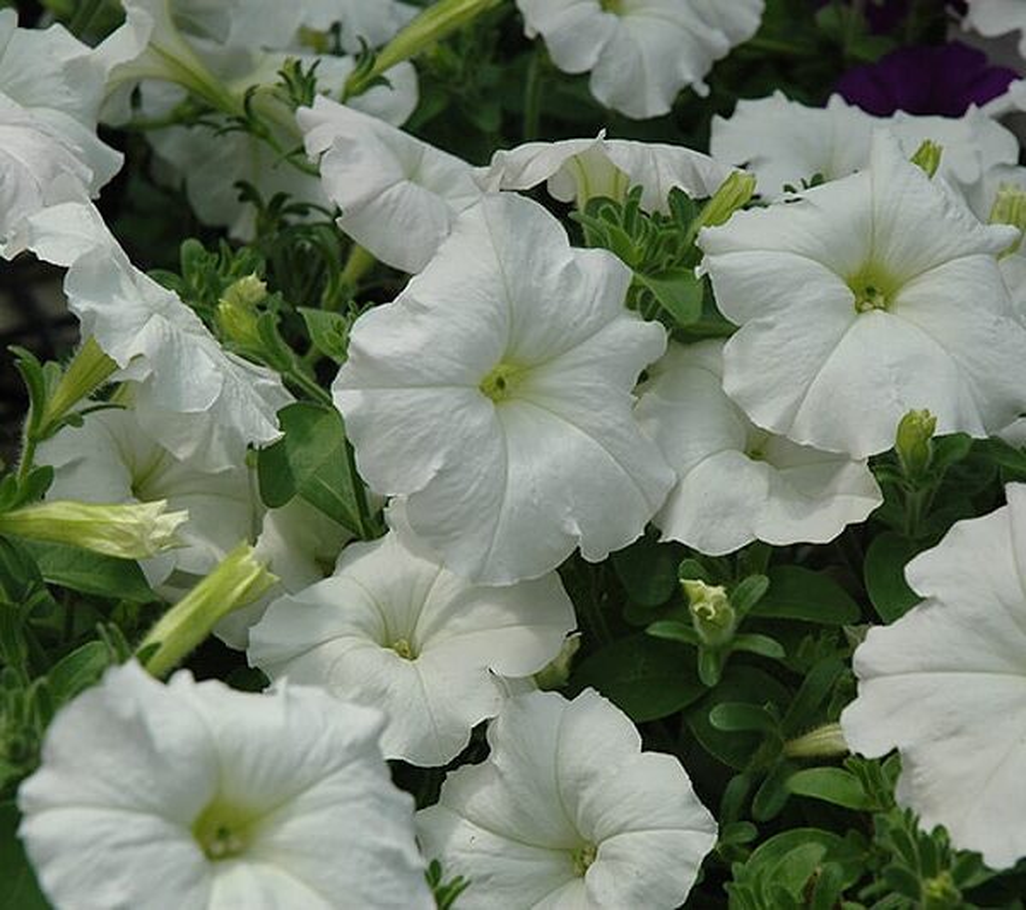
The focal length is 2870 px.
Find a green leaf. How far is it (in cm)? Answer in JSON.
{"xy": [642, 676], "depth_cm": 61.0}
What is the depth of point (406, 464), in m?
0.583
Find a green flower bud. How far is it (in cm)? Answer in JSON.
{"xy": [204, 609], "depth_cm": 55.7}
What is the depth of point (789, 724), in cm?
59.6
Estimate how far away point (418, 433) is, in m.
0.583
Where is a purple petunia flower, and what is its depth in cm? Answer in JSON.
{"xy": [925, 81], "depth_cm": 82.5}
